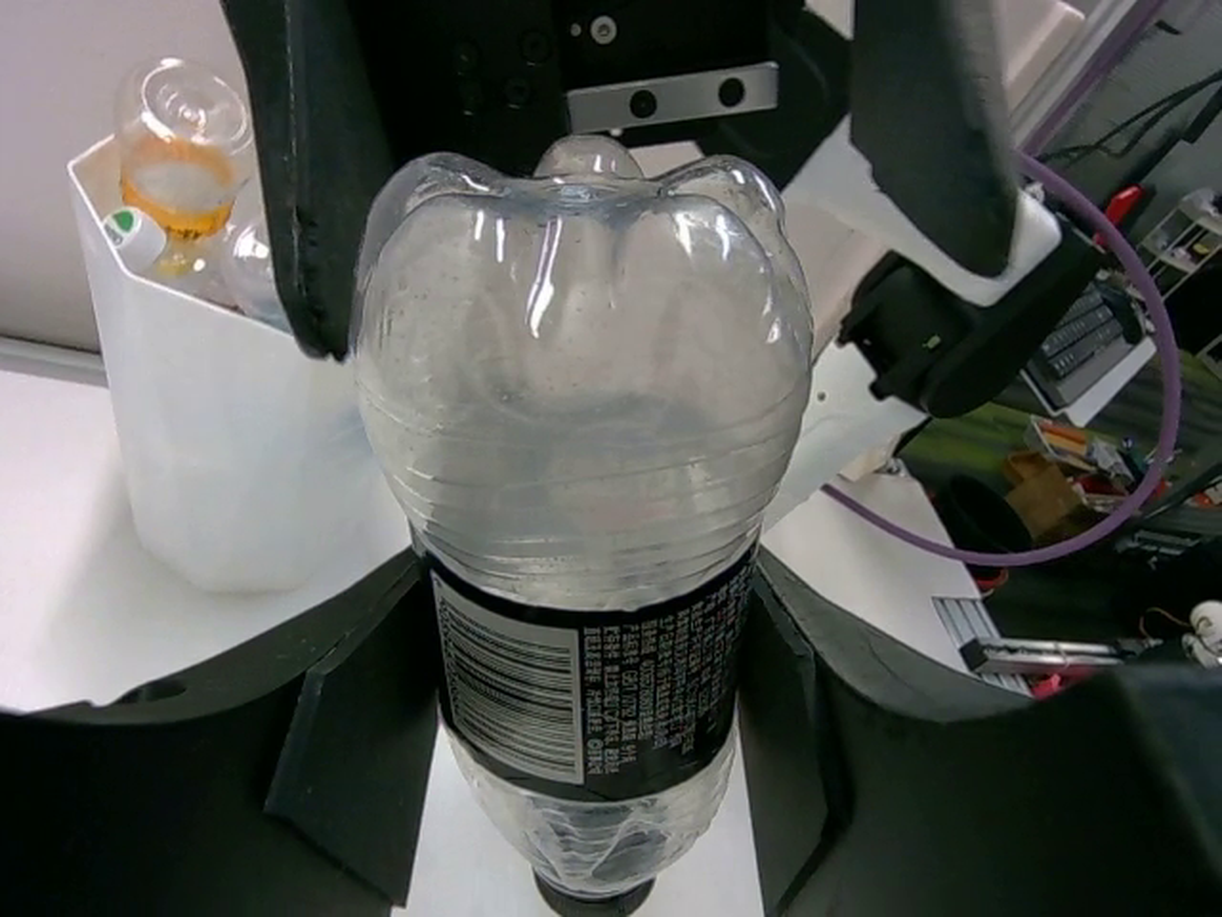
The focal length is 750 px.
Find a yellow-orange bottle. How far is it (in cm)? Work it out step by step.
Position in the image: (184, 134)
Opposite edges: (185, 62), (185, 239)
Size in the image = 239 − 62 = 177 px
Actual size ≈ 9.6 cm
Depth = focal length × actual size / size in the image = 750 × 9.6 / 177 = 40.7 cm
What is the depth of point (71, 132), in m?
0.568
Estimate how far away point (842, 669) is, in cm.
7.9
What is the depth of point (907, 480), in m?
1.100
